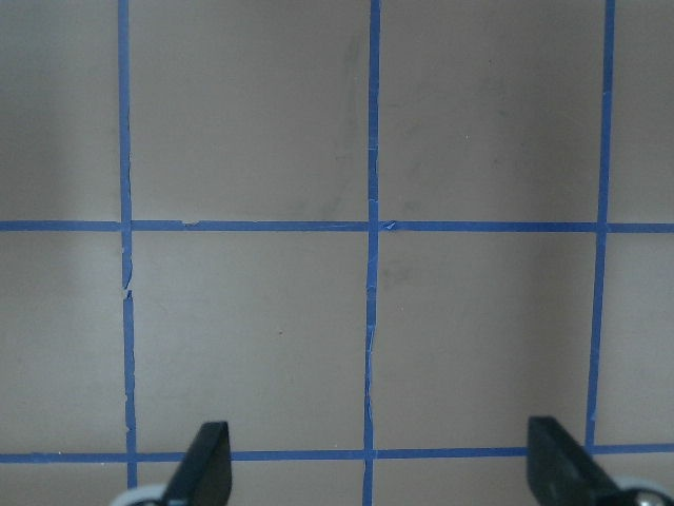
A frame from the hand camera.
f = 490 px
Let me know the depth of the spot at pixel column 182, row 197. Answer in a sentence. That's 48.0cm.
How far away does the spot at pixel column 16, row 478 sit from the point where this was shot? Answer in a sentence. The spot at pixel column 16, row 478 sits about 49.7cm away.
Depth estimate for the spot at pixel column 31, row 31, please. Tell me briefly. Depth: 46.1cm.
Tell me how far into the scene the spot at pixel column 216, row 395 sits, measured from the camera. Tell me briefly. Close to 49.8cm.
Measure the straight-line distance from the spot at pixel column 333, row 367 to the spot at pixel column 31, row 31. Tell me briefly. Somewhere around 43.7cm.
